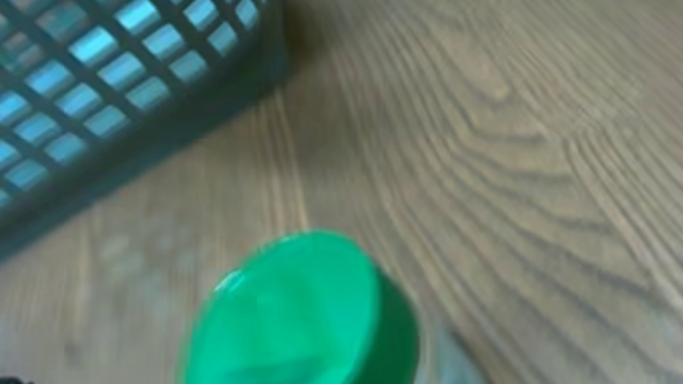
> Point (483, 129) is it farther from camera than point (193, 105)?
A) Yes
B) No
B
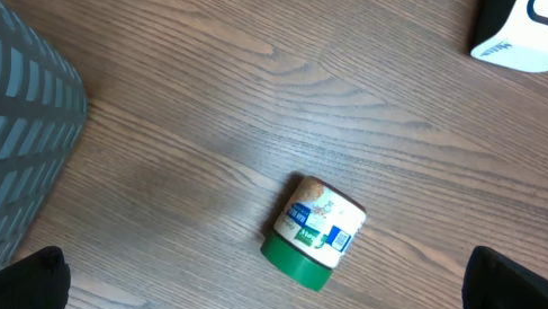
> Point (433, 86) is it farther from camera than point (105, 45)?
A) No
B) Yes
B
